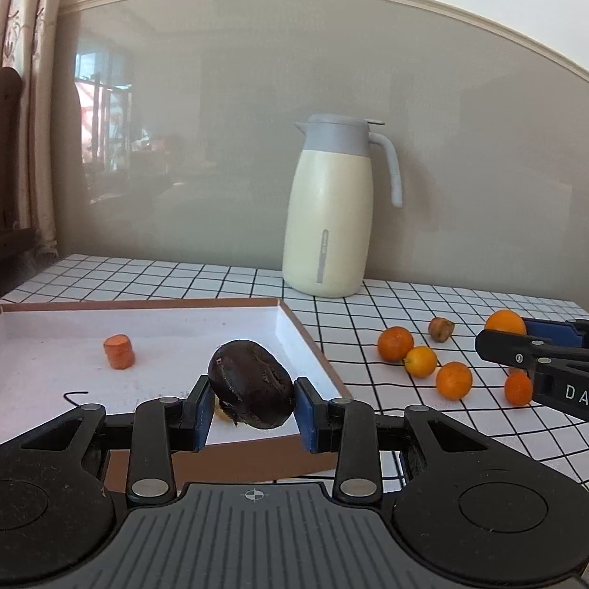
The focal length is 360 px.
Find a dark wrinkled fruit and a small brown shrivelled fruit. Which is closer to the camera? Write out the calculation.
Dark wrinkled fruit: pixel (253, 388), depth ≈ 12.9 cm
Small brown shrivelled fruit: pixel (440, 328), depth ≈ 40.9 cm
Compare the depths: 12.9 < 40.9
Closer to the camera: dark wrinkled fruit
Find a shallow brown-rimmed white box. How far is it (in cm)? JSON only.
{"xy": [8, 382], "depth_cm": 27.9}
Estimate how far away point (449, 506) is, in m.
0.050
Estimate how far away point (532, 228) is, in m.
0.575
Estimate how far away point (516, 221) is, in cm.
57.6
